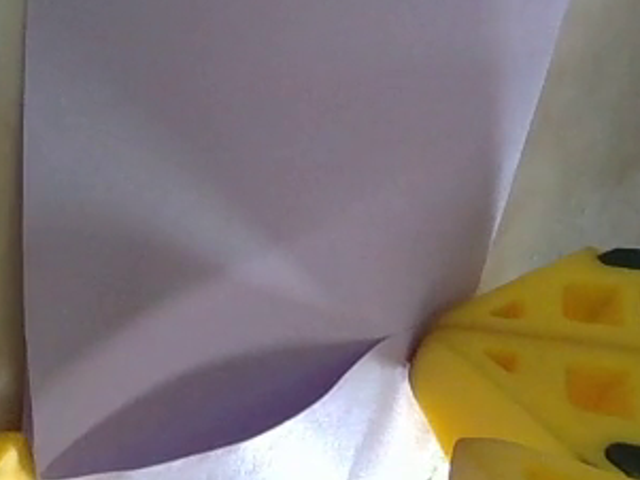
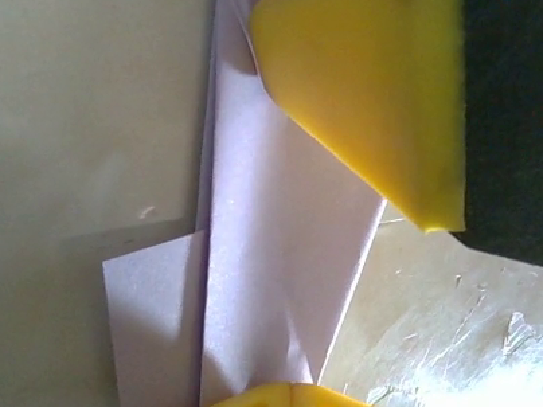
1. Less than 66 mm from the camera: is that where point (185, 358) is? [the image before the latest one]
no
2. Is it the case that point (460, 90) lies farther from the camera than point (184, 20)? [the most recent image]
no
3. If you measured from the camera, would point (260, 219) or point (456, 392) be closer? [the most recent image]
Should be point (260, 219).
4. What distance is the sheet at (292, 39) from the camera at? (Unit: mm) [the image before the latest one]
102 mm from the camera.
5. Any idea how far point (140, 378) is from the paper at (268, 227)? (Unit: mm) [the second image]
Close to 31 mm.
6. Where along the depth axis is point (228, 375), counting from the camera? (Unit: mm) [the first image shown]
Somewhere near 119 mm.
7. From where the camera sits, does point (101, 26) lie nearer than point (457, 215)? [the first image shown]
yes
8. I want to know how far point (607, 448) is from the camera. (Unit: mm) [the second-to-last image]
It's roughly 129 mm from the lens.
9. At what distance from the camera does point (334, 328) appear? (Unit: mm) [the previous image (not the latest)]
It's about 135 mm away.
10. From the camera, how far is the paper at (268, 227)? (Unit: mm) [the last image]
It's roughly 91 mm from the lens.
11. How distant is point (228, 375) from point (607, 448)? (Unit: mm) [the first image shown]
It comes to 57 mm.
